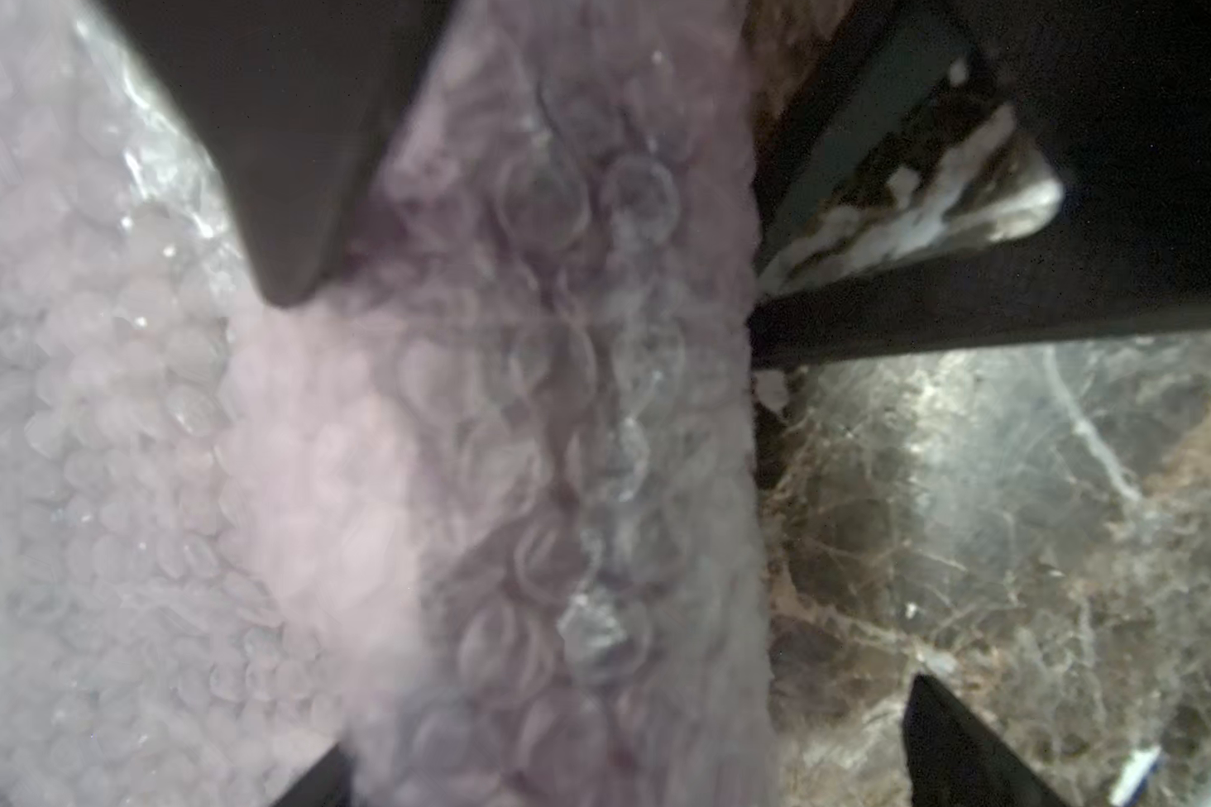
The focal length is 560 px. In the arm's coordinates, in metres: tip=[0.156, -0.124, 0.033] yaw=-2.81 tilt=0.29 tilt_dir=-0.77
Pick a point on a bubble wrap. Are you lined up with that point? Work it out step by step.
Bubble wrap: at (148, 704)
Going straight down, the gripper lands at: (684, 612)
Gap right in the picture ≈ -0.142 m
Gap up in the picture ≈ -0.038 m
Picture right, in the arm's axes = (cos(yaw), sin(yaw)) = (cos(-2.81), sin(-2.81)) = (-0.946, -0.326)
Picture up, in the arm's axes = (-sin(yaw), cos(yaw)) = (0.326, -0.946)
Move = gap right × picture right + gap up × picture up = -0.142 × (-0.946, -0.326) + (-0.038) × (0.326, -0.946) = (0.122, 0.082) m
New position = tip + move = (0.156, -0.124) + (0.122, 0.082) = (0.278, -0.042) m
Length of the move = √(0.122² + 0.082²) = 0.147 m
Lined up (within 0.02 m)? 0.147 ≥ 0.02, so no
